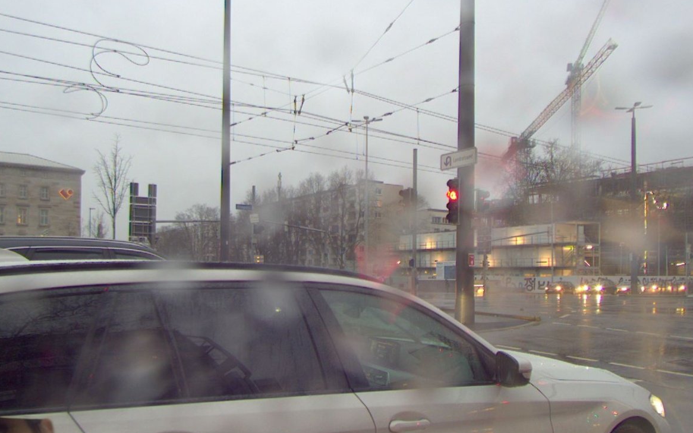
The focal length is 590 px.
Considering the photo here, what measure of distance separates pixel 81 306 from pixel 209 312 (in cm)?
47

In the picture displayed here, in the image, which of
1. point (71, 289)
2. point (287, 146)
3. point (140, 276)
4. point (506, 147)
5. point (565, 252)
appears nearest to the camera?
point (71, 289)

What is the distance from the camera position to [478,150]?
1486 centimetres

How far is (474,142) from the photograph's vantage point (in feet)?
48.6

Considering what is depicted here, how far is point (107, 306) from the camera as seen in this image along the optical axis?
195 cm

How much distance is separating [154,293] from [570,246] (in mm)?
83806

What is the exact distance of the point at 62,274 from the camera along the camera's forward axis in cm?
187

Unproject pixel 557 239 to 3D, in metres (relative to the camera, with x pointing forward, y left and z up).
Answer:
(77.08, -26.36, -2.91)

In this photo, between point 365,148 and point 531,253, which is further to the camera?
point 531,253

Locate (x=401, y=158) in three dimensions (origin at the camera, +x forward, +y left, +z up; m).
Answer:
(15.64, -1.40, 1.42)

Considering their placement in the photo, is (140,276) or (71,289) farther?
(140,276)

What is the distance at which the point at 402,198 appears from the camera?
15.7 meters

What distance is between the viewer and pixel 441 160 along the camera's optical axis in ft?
50.9

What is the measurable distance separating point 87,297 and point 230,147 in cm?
2176

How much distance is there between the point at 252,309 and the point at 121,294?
547 millimetres

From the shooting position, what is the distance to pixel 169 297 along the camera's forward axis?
209 centimetres

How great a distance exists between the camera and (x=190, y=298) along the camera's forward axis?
2.14m

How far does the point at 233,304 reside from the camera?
2257 millimetres

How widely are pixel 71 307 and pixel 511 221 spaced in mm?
84216

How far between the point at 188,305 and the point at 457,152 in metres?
13.6

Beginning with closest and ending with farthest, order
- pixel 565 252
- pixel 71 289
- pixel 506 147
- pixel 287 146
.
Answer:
1. pixel 71 289
2. pixel 506 147
3. pixel 287 146
4. pixel 565 252

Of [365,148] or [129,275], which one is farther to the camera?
[365,148]

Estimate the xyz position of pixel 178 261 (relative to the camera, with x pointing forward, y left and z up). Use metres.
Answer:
(2.18, 0.64, -0.16)
